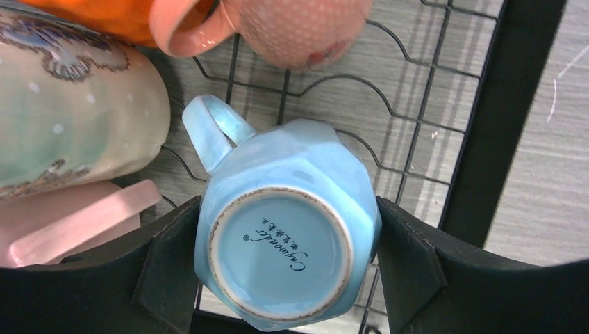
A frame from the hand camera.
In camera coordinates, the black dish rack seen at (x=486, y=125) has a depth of 18.1cm.
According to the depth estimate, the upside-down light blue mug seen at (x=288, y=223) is 9.9cm from the camera.
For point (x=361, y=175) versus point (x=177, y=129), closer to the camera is point (x=361, y=175).
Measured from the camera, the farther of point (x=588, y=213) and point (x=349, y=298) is point (x=588, y=213).
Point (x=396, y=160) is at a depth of 22.4cm.
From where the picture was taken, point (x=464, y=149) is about 19.8cm away.
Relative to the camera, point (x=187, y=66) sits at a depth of 21.3cm.
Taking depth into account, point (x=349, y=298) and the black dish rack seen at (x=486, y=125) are 14.3cm apart.
